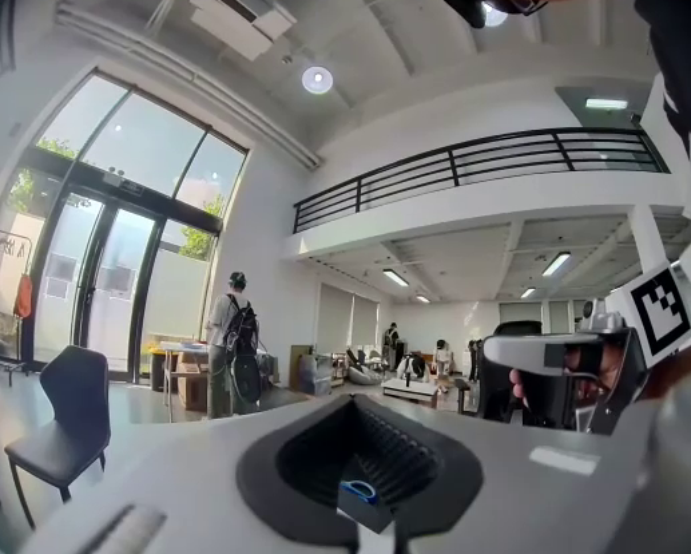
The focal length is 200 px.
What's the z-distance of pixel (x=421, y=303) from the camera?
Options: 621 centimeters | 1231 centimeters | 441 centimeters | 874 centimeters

621 centimeters

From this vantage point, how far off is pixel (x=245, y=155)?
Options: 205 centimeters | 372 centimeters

372 centimeters

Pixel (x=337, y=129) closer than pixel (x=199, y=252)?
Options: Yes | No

No

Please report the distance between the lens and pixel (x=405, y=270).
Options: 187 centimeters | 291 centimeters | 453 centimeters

453 centimeters

